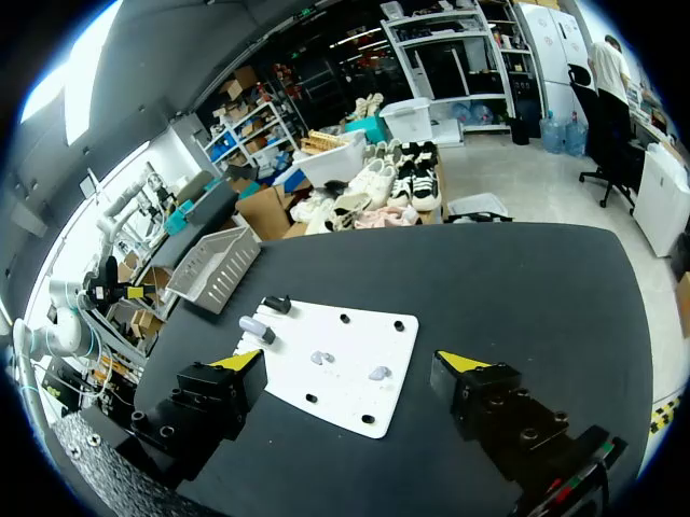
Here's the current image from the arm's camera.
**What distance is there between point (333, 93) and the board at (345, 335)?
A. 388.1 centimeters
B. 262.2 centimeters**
A. 388.1 centimeters

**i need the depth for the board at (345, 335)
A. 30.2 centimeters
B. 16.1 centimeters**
A. 30.2 centimeters

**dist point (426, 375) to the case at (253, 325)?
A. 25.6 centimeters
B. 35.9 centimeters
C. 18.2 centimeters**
A. 25.6 centimeters

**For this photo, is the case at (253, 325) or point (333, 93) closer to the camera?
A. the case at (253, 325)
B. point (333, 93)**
A. the case at (253, 325)

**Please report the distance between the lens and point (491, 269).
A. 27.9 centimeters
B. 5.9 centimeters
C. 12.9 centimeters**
A. 27.9 centimeters

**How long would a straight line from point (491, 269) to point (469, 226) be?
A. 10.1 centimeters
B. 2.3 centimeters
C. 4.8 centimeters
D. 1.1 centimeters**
A. 10.1 centimeters

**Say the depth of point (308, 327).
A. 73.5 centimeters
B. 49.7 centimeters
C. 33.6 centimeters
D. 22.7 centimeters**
C. 33.6 centimeters

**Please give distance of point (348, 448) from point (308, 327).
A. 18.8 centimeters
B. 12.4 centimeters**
A. 18.8 centimeters

